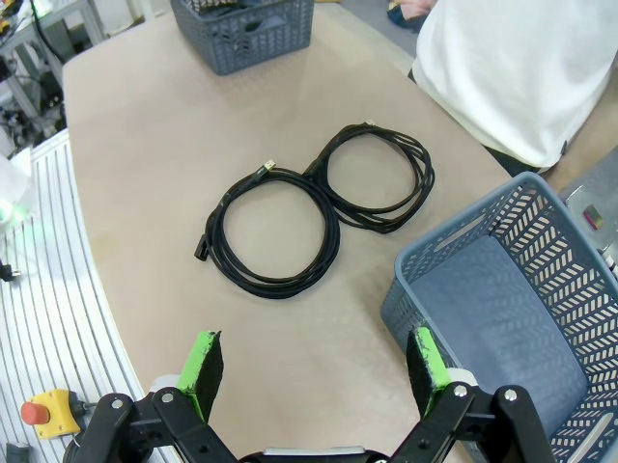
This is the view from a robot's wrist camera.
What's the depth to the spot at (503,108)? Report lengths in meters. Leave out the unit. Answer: 0.451
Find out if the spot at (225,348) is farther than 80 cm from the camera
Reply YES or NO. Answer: NO
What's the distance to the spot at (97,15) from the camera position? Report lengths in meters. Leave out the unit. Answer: 1.108
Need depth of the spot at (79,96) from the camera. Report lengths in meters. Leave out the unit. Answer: 0.569
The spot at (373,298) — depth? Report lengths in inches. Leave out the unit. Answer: 15.8
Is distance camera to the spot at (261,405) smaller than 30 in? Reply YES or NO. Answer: YES
